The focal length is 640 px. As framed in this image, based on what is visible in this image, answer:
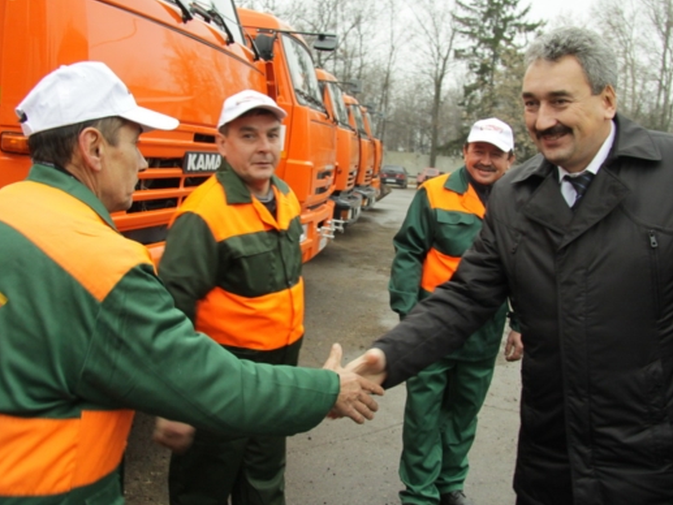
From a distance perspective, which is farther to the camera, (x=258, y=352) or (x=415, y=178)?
(x=415, y=178)

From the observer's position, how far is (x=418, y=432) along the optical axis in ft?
11.5

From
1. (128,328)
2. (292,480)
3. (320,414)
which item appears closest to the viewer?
(128,328)

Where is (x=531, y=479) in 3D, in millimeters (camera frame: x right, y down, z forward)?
(668, 777, 2199)

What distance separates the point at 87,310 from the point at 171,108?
2536 mm

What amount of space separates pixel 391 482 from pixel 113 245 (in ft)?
9.82

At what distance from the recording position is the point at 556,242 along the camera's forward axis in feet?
6.69

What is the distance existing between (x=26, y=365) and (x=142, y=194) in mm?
2454

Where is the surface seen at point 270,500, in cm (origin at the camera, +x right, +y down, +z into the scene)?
(-30, 111, 285)

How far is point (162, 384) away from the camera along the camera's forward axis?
4.90 feet

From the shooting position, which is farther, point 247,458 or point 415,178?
point 415,178

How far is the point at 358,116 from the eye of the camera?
1702 centimetres

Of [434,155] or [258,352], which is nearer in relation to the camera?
[258,352]

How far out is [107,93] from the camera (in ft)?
5.37

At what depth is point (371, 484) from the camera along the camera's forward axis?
3.88 meters

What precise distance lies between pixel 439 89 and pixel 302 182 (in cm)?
4950

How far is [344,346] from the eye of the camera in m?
6.75

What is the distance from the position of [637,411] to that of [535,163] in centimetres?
90

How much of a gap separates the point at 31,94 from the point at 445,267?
249 centimetres

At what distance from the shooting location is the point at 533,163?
90.6 inches

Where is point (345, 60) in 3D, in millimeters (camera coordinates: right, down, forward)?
(585, -12435, 40997)

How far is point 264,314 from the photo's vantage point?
2696 mm

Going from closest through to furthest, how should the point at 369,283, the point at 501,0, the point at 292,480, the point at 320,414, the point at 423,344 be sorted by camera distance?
1. the point at 320,414
2. the point at 423,344
3. the point at 292,480
4. the point at 369,283
5. the point at 501,0
